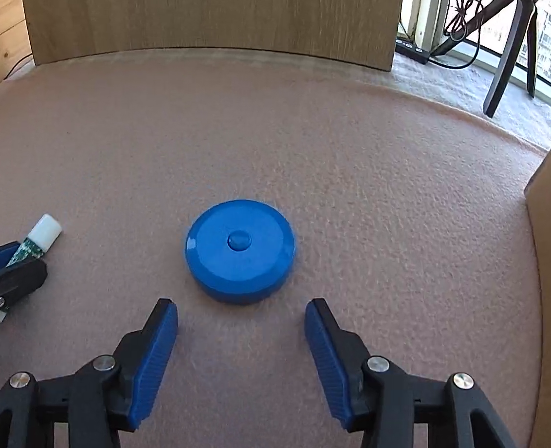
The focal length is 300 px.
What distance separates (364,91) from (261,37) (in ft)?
0.426

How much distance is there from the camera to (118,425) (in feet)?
0.183

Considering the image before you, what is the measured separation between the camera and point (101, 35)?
299mm

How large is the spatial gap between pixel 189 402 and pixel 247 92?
8.69 inches

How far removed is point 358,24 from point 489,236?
226 millimetres

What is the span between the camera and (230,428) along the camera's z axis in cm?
9.7

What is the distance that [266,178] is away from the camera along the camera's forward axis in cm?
17.2

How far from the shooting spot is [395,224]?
154 millimetres

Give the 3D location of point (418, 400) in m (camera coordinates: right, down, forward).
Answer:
(0.041, 0.048, 0.067)

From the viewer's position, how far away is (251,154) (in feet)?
0.600

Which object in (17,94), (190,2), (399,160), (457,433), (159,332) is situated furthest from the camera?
(17,94)

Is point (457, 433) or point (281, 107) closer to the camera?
point (457, 433)

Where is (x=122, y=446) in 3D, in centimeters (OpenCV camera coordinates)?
(-6.0, 9.3, 8.7)

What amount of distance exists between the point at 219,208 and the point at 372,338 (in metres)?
0.093

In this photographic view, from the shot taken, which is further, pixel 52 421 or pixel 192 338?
pixel 192 338

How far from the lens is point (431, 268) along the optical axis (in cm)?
13.9

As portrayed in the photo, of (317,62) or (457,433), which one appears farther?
(317,62)

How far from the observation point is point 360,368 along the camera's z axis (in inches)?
3.04

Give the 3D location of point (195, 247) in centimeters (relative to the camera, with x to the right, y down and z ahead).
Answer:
(-3.5, 1.0, 13.0)

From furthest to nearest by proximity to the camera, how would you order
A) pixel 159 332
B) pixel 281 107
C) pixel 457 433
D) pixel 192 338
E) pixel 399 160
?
pixel 281 107, pixel 399 160, pixel 192 338, pixel 159 332, pixel 457 433

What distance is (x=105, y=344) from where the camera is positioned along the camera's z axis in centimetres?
11.3

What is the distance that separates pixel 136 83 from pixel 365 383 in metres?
0.300

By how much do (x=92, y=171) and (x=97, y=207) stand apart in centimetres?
3.7
